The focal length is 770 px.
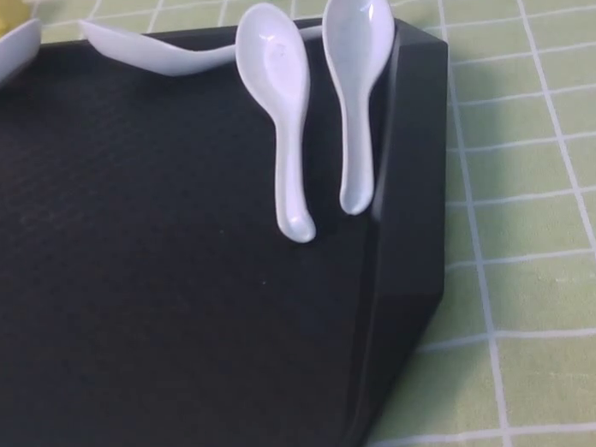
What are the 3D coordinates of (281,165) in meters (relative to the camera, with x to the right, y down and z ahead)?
(-0.007, -0.026, 0.354)

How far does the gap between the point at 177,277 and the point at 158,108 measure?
135mm

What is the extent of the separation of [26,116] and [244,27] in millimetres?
136

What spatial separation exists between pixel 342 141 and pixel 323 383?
14.1cm

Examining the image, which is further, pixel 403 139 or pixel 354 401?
pixel 403 139

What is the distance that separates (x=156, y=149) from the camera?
1.356 feet

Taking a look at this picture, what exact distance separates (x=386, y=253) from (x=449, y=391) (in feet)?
0.180

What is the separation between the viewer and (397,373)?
10.18 inches

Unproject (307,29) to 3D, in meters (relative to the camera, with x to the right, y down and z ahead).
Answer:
(0.006, -0.106, 0.429)

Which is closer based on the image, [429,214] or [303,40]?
[429,214]

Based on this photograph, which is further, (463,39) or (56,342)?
(463,39)

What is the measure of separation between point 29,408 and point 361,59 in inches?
9.02

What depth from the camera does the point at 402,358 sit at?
0.849 feet

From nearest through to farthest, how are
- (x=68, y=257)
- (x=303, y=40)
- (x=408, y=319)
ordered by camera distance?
(x=408, y=319)
(x=68, y=257)
(x=303, y=40)

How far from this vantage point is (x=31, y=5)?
1.920 feet

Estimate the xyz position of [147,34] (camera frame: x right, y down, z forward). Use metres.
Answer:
(-0.089, -0.113, 0.483)

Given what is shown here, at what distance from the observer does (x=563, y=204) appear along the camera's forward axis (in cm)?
32.2

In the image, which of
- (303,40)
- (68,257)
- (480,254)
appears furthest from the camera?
(303,40)

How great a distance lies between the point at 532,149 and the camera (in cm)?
35.2

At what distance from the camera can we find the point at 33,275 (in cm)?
36.2

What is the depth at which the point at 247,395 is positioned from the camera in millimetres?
287

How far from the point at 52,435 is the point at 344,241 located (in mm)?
133

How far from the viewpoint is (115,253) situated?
1.183 feet
